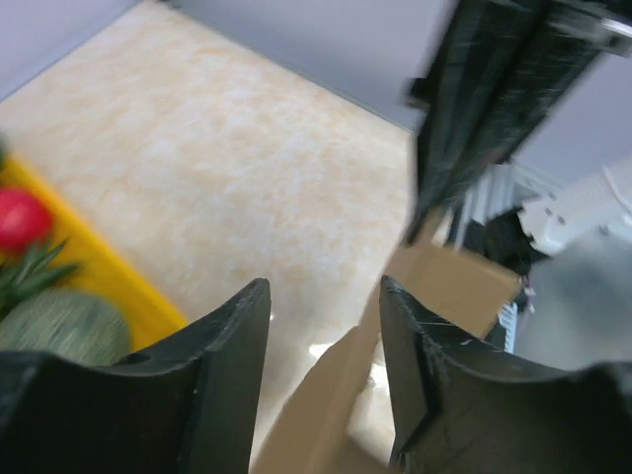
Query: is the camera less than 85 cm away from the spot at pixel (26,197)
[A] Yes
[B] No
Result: A
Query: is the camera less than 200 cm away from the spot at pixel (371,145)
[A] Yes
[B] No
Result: A
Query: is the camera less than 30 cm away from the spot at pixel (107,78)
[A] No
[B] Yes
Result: A
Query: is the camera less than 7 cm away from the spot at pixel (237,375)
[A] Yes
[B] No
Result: B
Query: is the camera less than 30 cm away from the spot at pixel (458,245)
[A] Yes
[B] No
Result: B
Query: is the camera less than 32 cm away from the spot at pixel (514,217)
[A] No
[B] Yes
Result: A
